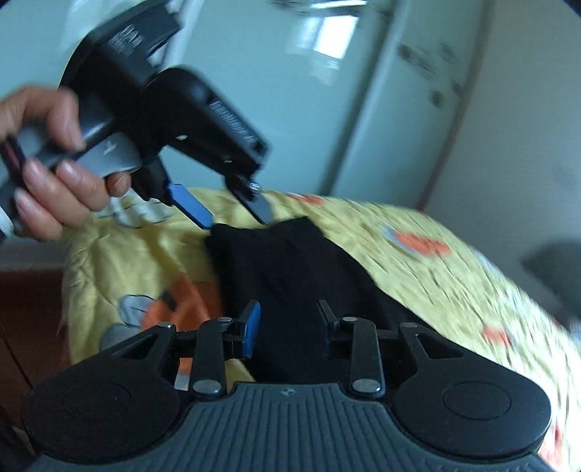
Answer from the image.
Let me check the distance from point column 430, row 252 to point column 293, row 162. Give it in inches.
25.9 in
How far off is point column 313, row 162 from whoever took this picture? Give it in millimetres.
1051 mm
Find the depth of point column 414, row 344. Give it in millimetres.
74 mm
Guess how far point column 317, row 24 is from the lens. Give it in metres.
0.703 m
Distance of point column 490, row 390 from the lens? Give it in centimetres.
4.4 cm
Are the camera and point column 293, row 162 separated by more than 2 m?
no
